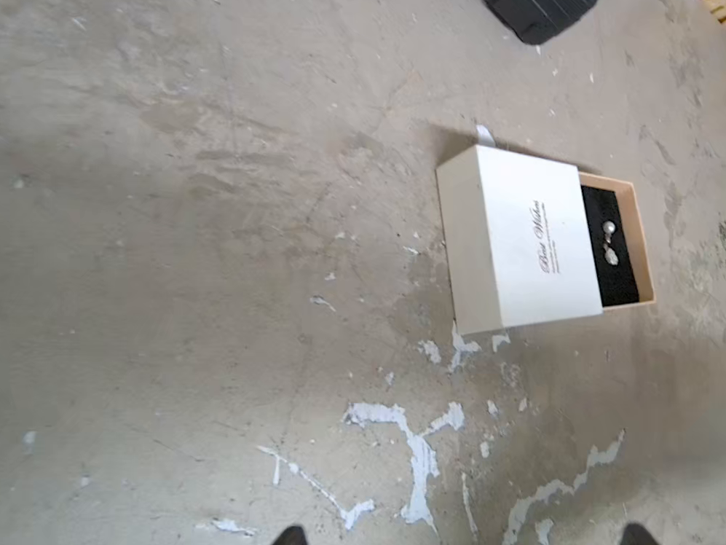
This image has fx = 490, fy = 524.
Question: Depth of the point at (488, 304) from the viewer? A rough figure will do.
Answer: ~24 centimeters.

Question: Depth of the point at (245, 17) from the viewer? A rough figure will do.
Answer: ~24 centimeters.

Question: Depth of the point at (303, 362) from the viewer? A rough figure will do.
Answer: ~22 centimeters.

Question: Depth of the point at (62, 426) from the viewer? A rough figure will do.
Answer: ~18 centimeters.

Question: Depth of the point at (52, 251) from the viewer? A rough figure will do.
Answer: ~19 centimeters.

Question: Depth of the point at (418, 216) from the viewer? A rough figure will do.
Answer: ~27 centimeters.

